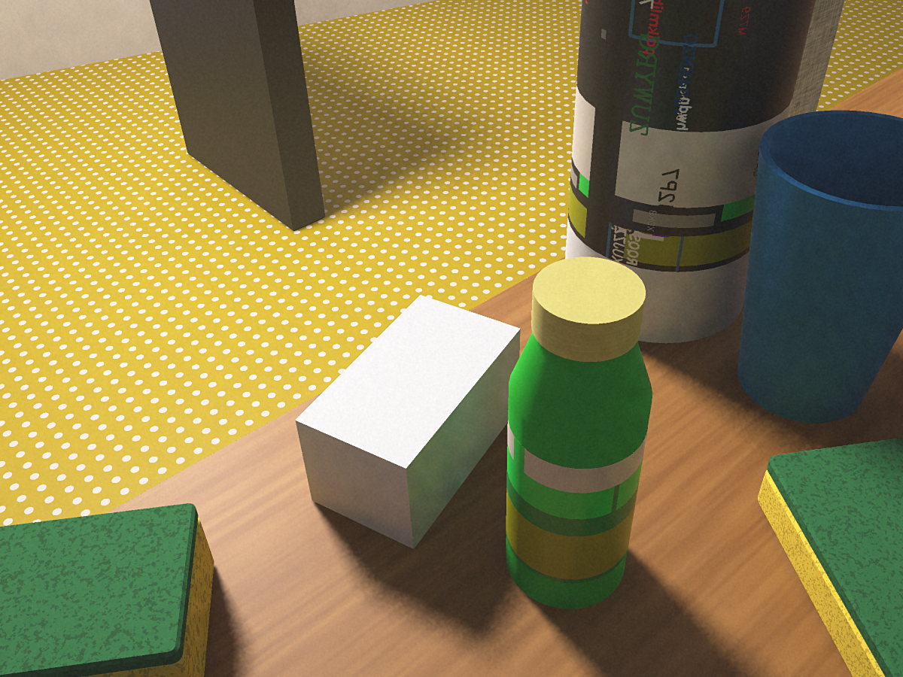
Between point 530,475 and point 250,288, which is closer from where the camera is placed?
point 530,475

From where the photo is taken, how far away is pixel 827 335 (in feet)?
1.049

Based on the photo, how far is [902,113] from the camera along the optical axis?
22.23 inches

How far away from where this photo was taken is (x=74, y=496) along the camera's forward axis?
3.899 ft

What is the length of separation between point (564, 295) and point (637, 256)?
15.1 centimetres

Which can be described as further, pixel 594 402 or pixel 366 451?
pixel 366 451

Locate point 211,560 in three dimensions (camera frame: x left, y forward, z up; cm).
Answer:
(8.5, 30.5, -7.8)

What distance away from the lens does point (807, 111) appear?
5.250 feet

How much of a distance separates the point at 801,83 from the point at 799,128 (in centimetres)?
134.7

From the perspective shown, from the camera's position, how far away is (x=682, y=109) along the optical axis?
323 millimetres

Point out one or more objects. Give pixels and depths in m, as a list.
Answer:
- cup (823,263): 0.300 m
- bottle (576,433): 0.238 m

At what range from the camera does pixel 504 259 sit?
1592mm

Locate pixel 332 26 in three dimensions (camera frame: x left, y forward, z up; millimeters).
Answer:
(348, 2536, 917)

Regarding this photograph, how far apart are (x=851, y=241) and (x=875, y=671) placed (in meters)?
0.135

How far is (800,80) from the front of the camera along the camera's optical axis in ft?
5.000

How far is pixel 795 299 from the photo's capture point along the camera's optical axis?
317 mm

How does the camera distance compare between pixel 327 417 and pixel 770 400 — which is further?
pixel 770 400

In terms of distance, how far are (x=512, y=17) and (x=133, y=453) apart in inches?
72.00
